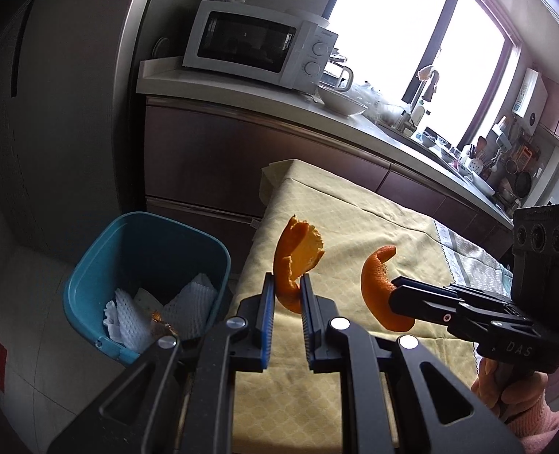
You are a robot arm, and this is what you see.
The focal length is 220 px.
How much greater is the camera distance to the spot at pixel (161, 128) than to the spot at pixel (111, 283), in inches? Reply in plain English.
Estimated 8.6 inches.

So how far away from us is the spot at pixel (144, 347) in this picture, in inches? Reply in plain English.
Around 9.1 inches.

Taking depth into account, what's the distance between the spot at pixel (391, 90) and the spot at pixel (144, 347), in inches? Reply in plain English.
58.7 inches

So how much further back is the spot at pixel (419, 75) than the spot at pixel (134, 291), then, in inches? Reply in plain English.
Close to 15.2 inches.

Work out whether the spot at pixel (391, 90) or the spot at pixel (448, 254) is the more distant one. Reply in plain English.
The spot at pixel (391, 90) lies farther out.

